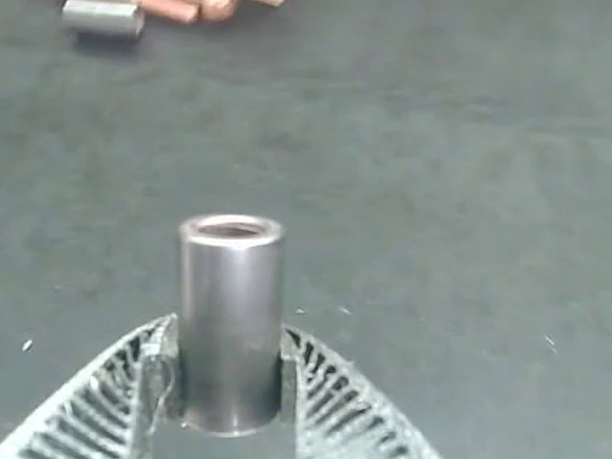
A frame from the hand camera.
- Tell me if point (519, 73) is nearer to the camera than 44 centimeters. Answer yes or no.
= yes
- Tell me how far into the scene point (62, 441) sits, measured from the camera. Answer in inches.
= 3.6
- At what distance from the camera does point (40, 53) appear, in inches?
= 12.5
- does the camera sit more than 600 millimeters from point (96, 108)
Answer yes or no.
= no
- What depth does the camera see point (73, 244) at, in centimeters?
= 29.8
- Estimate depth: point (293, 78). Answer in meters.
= 0.319
